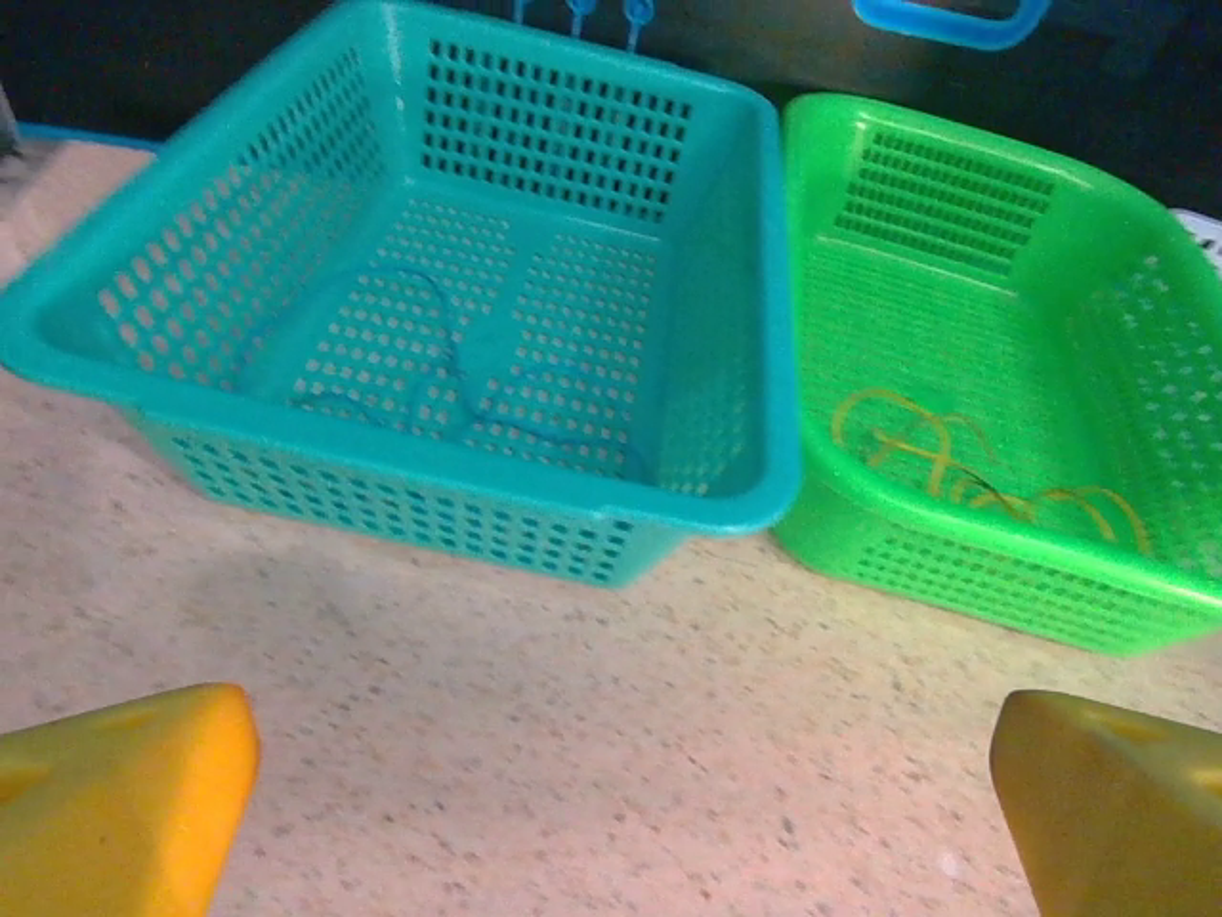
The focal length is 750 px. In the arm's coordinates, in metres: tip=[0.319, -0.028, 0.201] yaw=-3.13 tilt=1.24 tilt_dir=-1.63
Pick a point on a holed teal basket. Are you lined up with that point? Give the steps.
Holed teal basket: pixel (421, 507)
Spot straight below the gripper: below the picture
Offset right in the picture ≈ -0.049 m
Offset up in the picture ≈ 0.138 m
Picture right, in the arm's axes = (cos(yaw), sin(yaw)) = (cos(-3.13), sin(-3.13)) = (-1.000, -0.012)
Picture up, in the arm's axes = (-sin(yaw), cos(yaw)) = (0.012, -1.000)
Move = offset right × picture right + offset up × picture up = -0.049 × (-1.000, -0.012) + 0.138 × (0.012, -1.000) = (0.051, -0.137) m
Goal = tip + move = (0.319, -0.028) + (0.051, -0.137) = (0.370, -0.165) m
Distance to move = √(0.051² + (-0.137)²) = 0.146 m
Lined up (within 0.02 m)? 0.146 ≥ 0.02, so no
